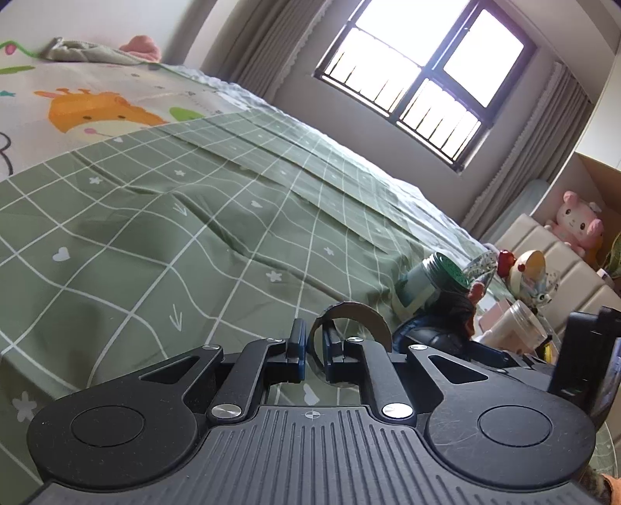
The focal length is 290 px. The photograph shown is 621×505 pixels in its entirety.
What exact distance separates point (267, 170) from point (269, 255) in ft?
0.768

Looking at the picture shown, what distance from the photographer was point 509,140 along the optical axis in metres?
1.863

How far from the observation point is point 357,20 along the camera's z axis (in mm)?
1640

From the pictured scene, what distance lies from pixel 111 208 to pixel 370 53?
88.66 inches

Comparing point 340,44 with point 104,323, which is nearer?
point 104,323

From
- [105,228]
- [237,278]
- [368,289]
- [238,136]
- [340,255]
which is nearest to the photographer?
[105,228]

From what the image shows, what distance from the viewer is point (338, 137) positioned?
203.7 centimetres

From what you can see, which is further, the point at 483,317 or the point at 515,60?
the point at 515,60

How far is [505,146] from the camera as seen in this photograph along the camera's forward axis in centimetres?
189.0

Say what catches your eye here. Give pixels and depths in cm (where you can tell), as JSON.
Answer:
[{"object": "brown cardboard ring", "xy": [351, 317]}, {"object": "pink plush bunny", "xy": [578, 222]}, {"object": "green checked bedspread", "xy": [194, 233], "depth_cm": 21.0}]

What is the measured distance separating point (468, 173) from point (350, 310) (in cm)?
239.7

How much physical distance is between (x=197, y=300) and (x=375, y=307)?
0.203m

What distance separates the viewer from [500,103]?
1.802 m

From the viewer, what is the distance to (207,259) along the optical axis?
0.210 meters

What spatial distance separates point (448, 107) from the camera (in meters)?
1.906

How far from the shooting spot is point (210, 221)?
0.245 metres

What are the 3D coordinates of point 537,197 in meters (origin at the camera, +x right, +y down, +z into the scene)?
(1.680, -0.445, 1.658)

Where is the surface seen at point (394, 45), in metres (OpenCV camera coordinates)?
(0.625, -1.604, 1.718)
